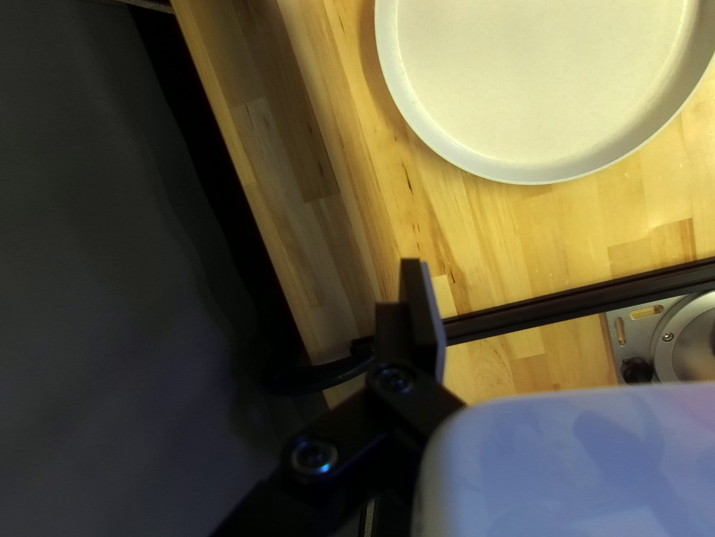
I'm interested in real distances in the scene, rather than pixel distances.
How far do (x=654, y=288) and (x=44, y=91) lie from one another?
1.742 feet

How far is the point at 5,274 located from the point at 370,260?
28.1 cm

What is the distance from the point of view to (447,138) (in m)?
0.438

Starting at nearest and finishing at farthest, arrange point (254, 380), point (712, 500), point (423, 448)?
point (712, 500), point (423, 448), point (254, 380)

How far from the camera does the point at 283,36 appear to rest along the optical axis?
42.8cm

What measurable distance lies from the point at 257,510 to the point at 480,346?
0.441 metres

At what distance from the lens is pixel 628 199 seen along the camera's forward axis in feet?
1.457

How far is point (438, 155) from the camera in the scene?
448 millimetres

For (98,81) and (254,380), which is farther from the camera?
(254,380)

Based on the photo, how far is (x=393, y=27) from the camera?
41.2cm

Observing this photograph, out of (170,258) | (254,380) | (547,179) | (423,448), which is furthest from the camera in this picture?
(254,380)

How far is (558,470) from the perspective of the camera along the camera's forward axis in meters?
0.067

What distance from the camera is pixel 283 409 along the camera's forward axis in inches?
25.59

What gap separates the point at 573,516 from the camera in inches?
2.43

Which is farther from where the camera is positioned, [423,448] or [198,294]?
[198,294]

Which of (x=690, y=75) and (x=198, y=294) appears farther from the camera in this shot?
(x=198, y=294)

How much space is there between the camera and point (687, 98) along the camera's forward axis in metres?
0.406

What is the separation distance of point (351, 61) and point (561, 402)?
0.400m

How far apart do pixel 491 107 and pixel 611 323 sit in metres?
0.222

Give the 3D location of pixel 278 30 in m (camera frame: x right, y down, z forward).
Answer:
(-0.063, -0.190, 0.427)

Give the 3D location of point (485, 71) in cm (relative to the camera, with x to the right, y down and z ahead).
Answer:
(10.1, -15.5, 42.0)

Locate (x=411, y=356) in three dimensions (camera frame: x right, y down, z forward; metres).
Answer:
(0.011, 0.019, 0.111)

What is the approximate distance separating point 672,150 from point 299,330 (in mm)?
357
